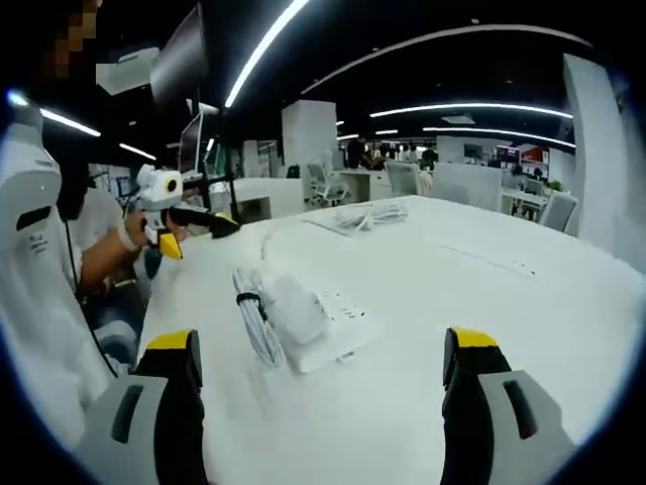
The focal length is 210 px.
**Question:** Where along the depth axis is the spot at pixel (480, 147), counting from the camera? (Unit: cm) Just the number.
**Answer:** 364.0

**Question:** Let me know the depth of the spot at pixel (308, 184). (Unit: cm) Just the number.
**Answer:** 439.2

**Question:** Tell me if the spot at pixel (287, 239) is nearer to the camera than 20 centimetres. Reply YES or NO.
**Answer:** NO

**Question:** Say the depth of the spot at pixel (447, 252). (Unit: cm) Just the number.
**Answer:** 41.0

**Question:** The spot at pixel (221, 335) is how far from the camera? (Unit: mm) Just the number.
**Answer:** 222

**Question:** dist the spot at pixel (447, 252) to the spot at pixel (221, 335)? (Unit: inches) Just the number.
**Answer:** 17.7

